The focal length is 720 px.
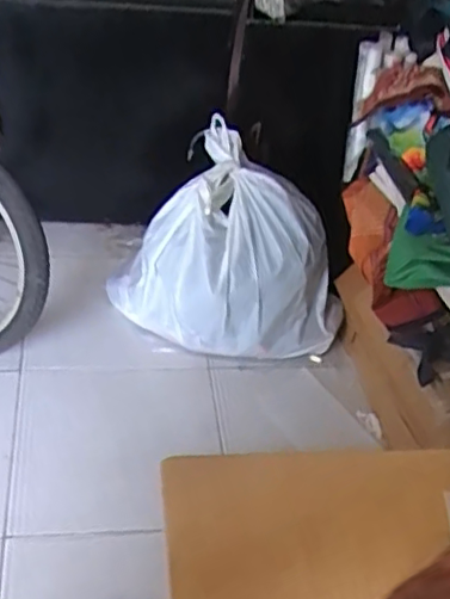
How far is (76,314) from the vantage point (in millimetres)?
1648

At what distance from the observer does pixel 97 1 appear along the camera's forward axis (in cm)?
141.5

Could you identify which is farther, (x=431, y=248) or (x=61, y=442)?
(x=61, y=442)

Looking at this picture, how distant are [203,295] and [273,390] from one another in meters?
0.281

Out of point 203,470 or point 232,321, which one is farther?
point 232,321

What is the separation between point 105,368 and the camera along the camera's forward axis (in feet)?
5.243

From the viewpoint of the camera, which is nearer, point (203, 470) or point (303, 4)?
point (203, 470)

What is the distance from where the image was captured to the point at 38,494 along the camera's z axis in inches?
57.81

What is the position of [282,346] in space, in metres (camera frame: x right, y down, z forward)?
(0.124, 0.103, 1.561)

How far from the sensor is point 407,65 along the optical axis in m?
1.457

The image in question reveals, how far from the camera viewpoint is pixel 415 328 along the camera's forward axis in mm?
1224

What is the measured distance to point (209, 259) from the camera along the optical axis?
141.2cm

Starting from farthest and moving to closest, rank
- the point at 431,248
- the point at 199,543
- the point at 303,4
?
the point at 303,4 → the point at 431,248 → the point at 199,543

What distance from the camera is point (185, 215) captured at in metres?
1.478

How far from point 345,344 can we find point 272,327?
0.214 metres

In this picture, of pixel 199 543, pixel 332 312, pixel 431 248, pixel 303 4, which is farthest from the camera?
pixel 332 312

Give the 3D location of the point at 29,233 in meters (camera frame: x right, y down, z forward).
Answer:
(-0.347, -0.117, 1.294)

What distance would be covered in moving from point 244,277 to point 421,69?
1.748 feet

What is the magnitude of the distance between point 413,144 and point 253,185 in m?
0.318

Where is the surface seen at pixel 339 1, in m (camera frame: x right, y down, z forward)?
(0.229, -0.594, 1.479)

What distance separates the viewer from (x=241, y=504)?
45.0cm

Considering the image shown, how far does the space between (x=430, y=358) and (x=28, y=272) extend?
726 mm

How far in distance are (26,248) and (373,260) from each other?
0.620 meters
